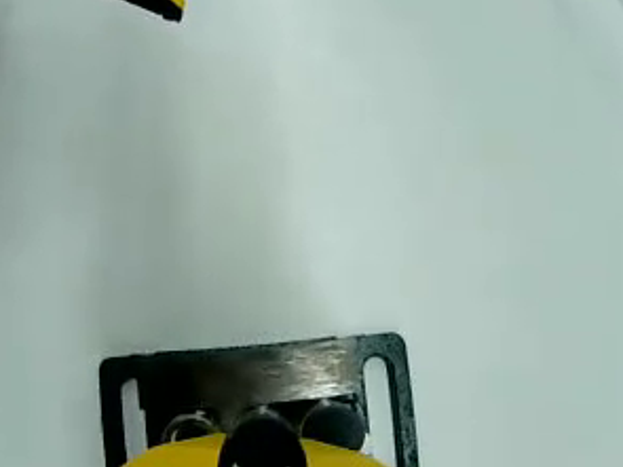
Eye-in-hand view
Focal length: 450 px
closer to camera (the dark round stopper at column 260, row 438 vs point column 482, row 132): the dark round stopper at column 260, row 438
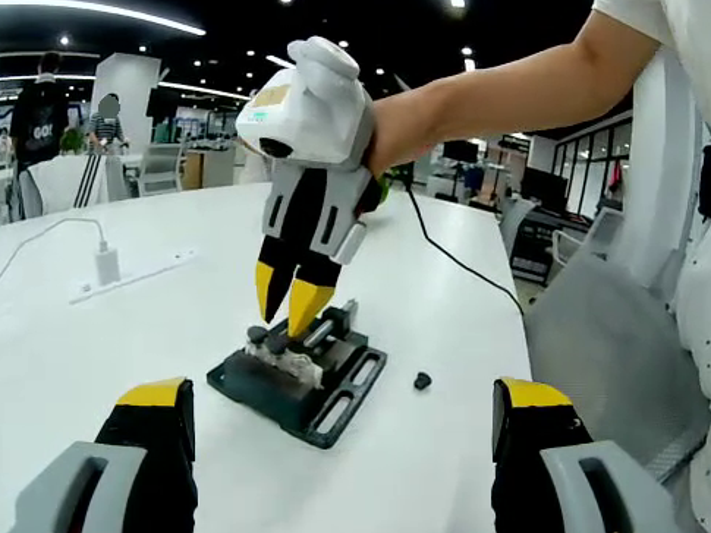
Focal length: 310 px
closer to camera (point column 183, row 35 vs point column 403, row 148): point column 403, row 148
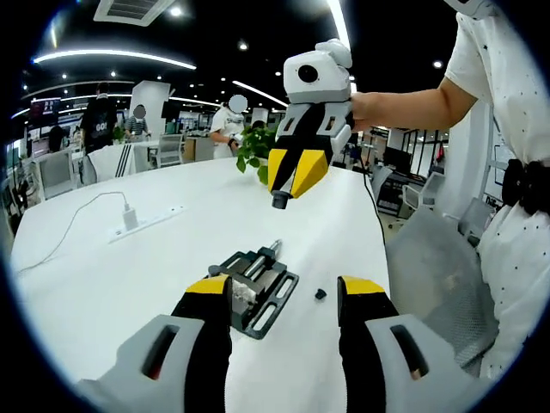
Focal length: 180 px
closer to camera (the vise at column 254, row 289 vs point column 302, row 255): the vise at column 254, row 289
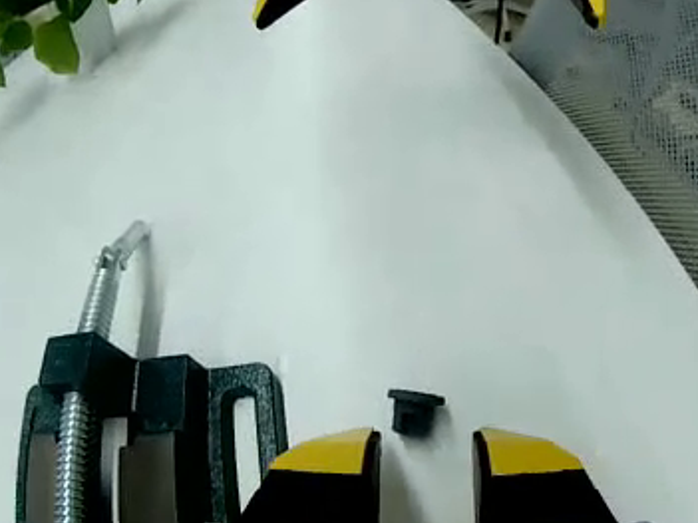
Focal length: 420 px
closer to camera (point column 557, row 56 vs the stopper at column 418, row 412): the stopper at column 418, row 412
